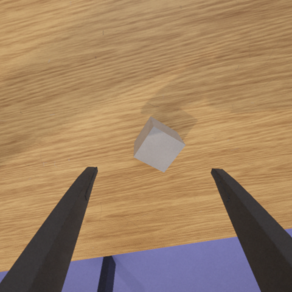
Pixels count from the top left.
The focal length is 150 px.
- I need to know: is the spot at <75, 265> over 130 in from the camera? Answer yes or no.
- No.
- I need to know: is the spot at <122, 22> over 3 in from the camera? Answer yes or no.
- Yes.
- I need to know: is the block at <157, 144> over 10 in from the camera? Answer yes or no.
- No.
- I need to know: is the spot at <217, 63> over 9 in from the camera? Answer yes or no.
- No.
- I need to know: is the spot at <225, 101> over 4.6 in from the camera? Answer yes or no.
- Yes.
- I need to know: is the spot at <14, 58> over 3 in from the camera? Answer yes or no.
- Yes.
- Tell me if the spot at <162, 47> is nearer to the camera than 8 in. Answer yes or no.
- Yes.
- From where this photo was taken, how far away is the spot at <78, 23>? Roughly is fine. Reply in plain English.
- About 6 in.
